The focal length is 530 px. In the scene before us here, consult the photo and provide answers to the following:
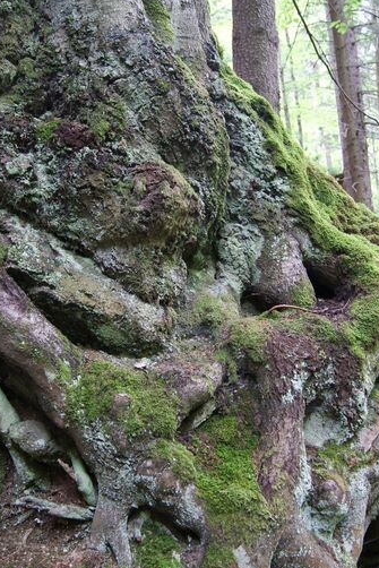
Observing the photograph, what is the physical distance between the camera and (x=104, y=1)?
3.80 metres

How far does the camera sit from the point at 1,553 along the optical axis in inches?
97.9

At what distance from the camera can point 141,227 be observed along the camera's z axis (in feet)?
10.8

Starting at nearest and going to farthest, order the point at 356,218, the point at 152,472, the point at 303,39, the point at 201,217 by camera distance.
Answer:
the point at 152,472 < the point at 201,217 < the point at 356,218 < the point at 303,39

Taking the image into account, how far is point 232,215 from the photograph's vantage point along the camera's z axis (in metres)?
4.16

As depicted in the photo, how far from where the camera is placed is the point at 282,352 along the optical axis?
10.6ft

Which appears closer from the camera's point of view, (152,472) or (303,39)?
(152,472)

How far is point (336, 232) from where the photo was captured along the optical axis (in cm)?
429

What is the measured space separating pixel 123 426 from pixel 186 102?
2209 mm

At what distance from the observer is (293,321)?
3511 mm

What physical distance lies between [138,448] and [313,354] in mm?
1279

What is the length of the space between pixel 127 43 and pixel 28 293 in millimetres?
1828

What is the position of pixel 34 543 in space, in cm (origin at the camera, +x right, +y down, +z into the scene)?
(-77, 128, 257)

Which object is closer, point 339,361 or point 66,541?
point 66,541

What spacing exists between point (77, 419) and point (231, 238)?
1.94 m

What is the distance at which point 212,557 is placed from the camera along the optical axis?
247 cm

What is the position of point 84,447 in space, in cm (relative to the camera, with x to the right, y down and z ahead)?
(-54, 84, 270)

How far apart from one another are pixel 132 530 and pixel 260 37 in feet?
17.4

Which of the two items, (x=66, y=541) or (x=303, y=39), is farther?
(x=303, y=39)

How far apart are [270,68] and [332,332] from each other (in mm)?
3666

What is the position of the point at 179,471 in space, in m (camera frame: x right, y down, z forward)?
(-0.05, 0.94, 2.62)

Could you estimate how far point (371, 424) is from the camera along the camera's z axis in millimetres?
3394

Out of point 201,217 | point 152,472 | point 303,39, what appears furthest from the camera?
point 303,39
